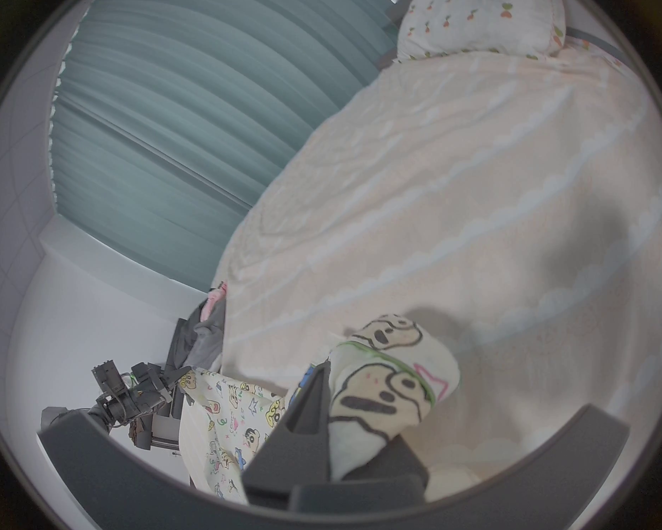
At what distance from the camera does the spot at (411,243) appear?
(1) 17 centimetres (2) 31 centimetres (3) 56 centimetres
1
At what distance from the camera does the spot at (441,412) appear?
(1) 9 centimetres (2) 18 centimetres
1
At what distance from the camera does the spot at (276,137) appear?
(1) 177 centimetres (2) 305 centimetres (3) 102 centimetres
3
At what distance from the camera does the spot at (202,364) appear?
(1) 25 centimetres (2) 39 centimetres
2
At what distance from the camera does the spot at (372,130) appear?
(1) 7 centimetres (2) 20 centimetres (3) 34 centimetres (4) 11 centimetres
3
